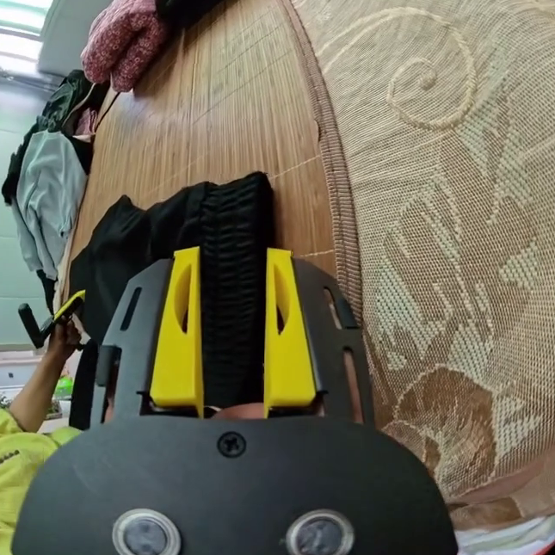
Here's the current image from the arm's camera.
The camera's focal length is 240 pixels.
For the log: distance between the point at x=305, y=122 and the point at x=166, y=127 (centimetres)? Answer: 41.4
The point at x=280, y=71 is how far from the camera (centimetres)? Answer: 29.9
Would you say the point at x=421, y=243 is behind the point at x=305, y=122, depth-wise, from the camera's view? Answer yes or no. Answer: No
